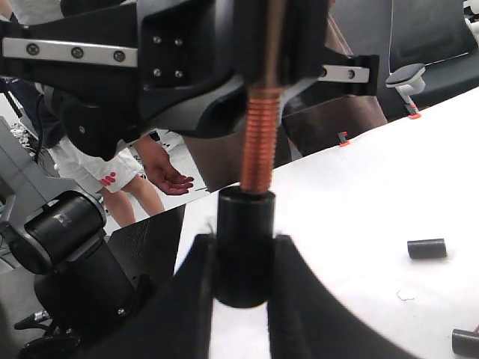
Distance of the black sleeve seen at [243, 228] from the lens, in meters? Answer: 0.104 m
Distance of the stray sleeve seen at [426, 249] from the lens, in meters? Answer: 0.358 m
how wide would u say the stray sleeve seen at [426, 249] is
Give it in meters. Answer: 0.019 m
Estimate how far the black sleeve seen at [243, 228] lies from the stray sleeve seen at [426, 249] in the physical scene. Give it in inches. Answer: 12.5 in
